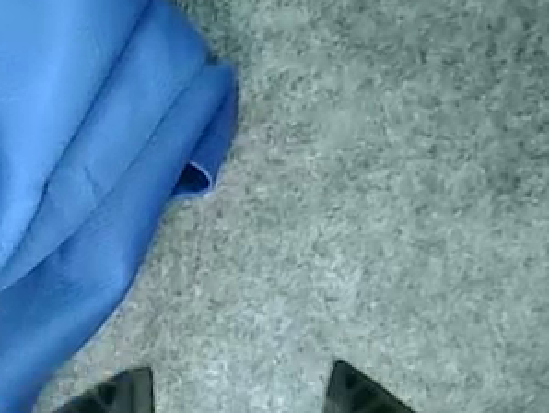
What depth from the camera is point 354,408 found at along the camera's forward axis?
12.1 cm

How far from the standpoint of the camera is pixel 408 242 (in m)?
0.224

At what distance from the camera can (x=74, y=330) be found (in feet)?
0.651

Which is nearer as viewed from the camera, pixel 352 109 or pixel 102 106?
pixel 102 106

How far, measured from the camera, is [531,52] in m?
0.215

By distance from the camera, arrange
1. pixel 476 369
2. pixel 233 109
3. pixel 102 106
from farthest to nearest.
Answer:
pixel 476 369
pixel 233 109
pixel 102 106

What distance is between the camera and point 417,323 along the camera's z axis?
0.227 m

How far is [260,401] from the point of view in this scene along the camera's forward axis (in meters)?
0.230

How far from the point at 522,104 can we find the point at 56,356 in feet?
0.434

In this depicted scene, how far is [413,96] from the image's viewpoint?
8.55 inches

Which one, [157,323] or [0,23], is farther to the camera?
[157,323]

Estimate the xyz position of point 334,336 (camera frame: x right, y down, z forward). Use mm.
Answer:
(16, 36, 228)

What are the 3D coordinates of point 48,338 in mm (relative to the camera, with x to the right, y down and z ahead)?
(-54, 32, 196)

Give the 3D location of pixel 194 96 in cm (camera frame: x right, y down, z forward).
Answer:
(-1.8, -2.5, 19.1)

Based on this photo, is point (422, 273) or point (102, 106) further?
point (422, 273)

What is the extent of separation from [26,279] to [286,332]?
0.240 feet

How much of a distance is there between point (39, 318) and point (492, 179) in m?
0.120

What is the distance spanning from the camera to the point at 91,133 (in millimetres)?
182

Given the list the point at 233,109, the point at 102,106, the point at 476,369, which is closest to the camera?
the point at 102,106

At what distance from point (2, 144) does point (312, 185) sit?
8.1 centimetres

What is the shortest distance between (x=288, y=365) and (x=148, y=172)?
72 millimetres

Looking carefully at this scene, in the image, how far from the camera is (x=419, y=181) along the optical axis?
221 mm
